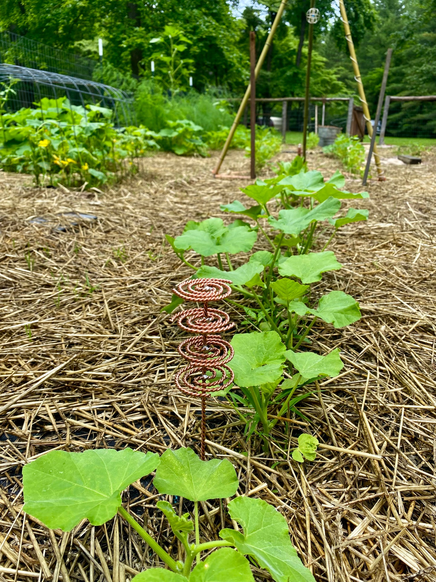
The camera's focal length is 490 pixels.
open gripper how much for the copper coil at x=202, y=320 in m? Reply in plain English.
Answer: The estimated width of the copper coil at x=202, y=320 is 0.084 metres.
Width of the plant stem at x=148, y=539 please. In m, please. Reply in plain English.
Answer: The plant stem at x=148, y=539 is approximately 0.008 metres in width.
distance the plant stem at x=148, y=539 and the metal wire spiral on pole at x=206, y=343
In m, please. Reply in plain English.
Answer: The direct distance between the plant stem at x=148, y=539 and the metal wire spiral on pole at x=206, y=343 works out to 0.241 metres.
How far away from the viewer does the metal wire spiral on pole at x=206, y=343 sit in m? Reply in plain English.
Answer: Relative to the camera, the metal wire spiral on pole at x=206, y=343 sits at a depth of 0.651 metres.
